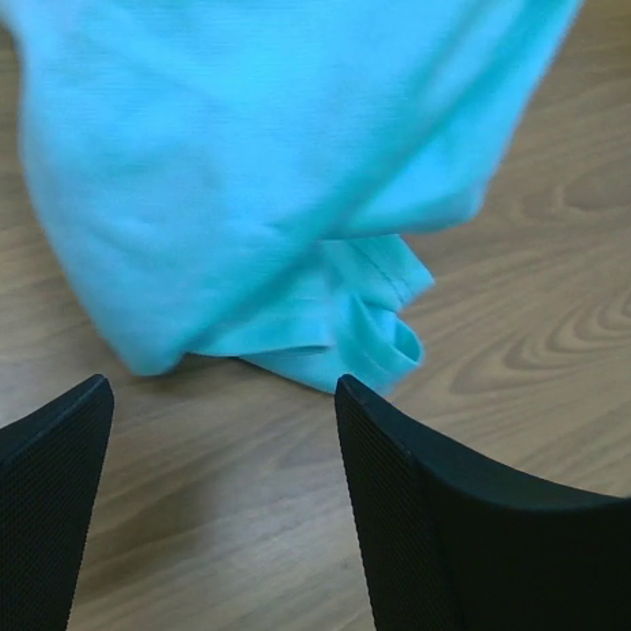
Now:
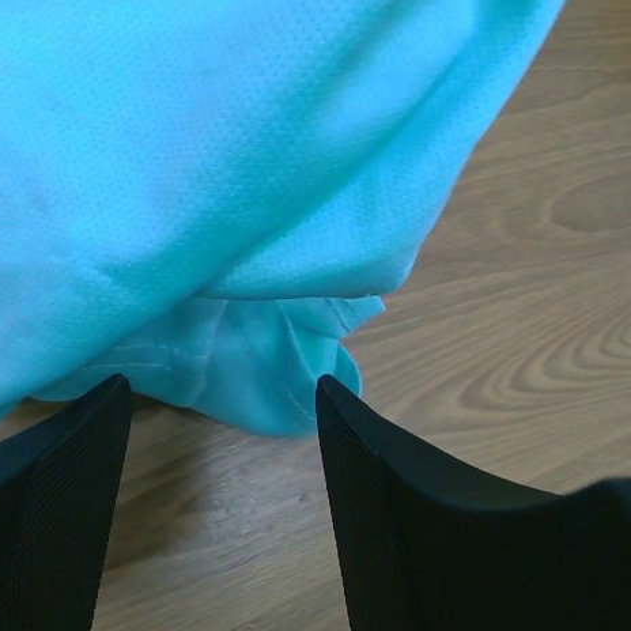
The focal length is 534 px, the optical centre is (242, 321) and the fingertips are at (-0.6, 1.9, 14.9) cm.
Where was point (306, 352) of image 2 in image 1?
[375, 322]
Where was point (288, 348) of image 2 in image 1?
[359, 319]
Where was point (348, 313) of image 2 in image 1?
[404, 288]
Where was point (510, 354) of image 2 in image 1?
[543, 319]
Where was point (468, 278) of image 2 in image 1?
[498, 256]
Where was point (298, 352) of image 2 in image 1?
[367, 322]
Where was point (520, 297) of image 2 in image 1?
[545, 270]
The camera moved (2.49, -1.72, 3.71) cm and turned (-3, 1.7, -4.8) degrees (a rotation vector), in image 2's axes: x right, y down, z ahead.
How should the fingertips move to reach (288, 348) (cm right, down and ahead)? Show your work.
In image 1: (359, 319)
Lens distortion: small
With the camera's turn undone = (359, 319) rotated by (3, -1.7, 4.8) degrees = (344, 300)
Disparity in x = 344 − 288 = 56 px
Pixels from centre = 344 − 242 = 102 px
Depth = (focal length × move right − pixels from centre × move ahead) / disparity = (534 × 2.49 − 102 × 3.71) / 56 = (1329.66 − 378.42) / 56 = 951.24 / 56 = 17.0 cm
Right of the camera = (x − centre x) × depth / focal length = (288 − 242) × 17.0 / 534 = 1.5 cm
Down from the camera = (y − centre y) × depth / focal length = (348 − 321) × 17.0 / 534 = 0.9 cm
From the fingertips = (right, down, depth) − fingertips = (1.5, 0.9, 17.0) − (-0.6, 1.9, 14.9) = (2.1, -1.0, 2.1) cm
Is that point where the fingertips would close? no
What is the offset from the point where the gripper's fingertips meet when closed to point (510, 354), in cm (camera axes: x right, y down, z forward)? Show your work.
In image 1: (543, 319)
Lens distortion: small
With the camera's turn undone = (543, 319) rotated by (3, -1.7, 4.8) degrees = (523, 315)
Disparity in y = 315 − 354 = -39 px
Pixels from centre = 315 − 321 = -6 px
Depth = (focal length × move down − pixels from centre × move ahead) / disparity = (534 × (-1.72) − (-6) × 3.71) / (-39) = (-918.48 − (-22.26)) / (-39) = -896.22 / (-39) = 23.0 cm
Right of the camera = (x − centre x) × depth / focal length = (510 − 242) × 23.0 / 534 = 11.5 cm
Down from the camera = (y − centre y) × depth / focal length = (354 − 321) × 23.0 / 534 = 1.4 cm
From the fingertips = (right, down, depth) − fingertips = (11.5, 1.4, 23.0) − (-0.6, 1.9, 14.9) = (12.1, -0.5, 8.1) cm
Is that point where the fingertips would close? no
